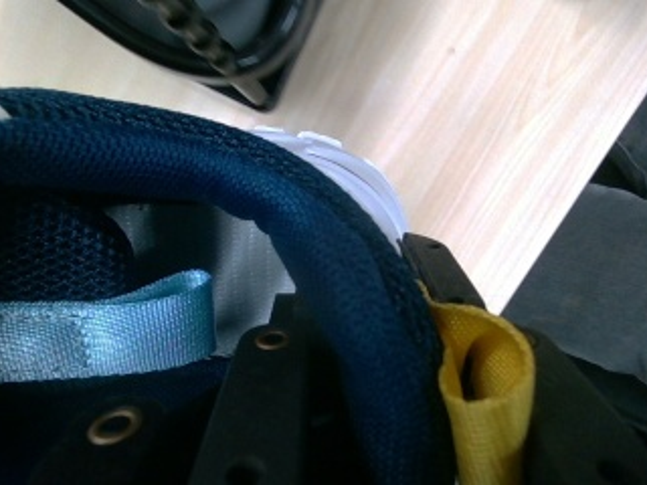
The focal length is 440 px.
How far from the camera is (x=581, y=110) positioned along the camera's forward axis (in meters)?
0.347

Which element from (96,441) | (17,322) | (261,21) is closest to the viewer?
(96,441)

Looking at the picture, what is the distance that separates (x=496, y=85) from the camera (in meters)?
0.349

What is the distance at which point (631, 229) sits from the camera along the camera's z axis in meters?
0.452

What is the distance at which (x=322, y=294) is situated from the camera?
0.239ft

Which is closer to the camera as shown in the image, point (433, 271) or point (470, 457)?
point (470, 457)

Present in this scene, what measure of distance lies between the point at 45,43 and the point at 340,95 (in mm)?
246

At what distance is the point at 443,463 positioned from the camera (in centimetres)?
6.5

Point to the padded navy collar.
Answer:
(203, 190)

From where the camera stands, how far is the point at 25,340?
8.9 cm

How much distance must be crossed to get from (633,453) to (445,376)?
0.024 meters

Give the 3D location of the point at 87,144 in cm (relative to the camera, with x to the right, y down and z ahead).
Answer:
(-3.9, -1.6, 7.2)

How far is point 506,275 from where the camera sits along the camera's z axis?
367mm

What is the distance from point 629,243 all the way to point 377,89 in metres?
0.314

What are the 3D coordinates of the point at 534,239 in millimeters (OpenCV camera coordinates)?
(176, -3, 361)

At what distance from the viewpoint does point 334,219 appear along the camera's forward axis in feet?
0.244

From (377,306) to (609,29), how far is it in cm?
38.8

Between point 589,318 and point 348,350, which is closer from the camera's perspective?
point 348,350
